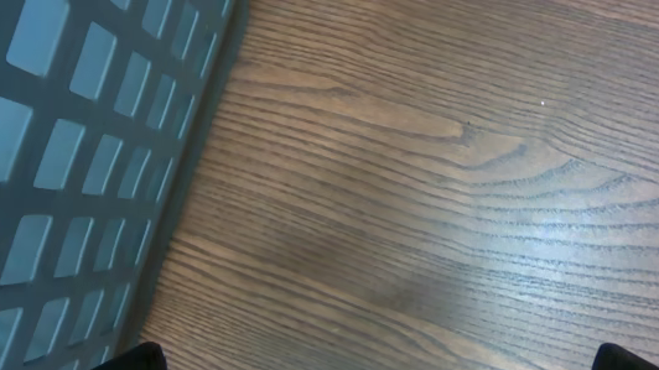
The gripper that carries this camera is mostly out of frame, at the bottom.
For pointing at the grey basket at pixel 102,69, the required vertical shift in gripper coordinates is up.
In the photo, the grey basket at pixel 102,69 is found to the left of the gripper.
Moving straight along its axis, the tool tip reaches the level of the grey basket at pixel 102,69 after 8.6 cm.
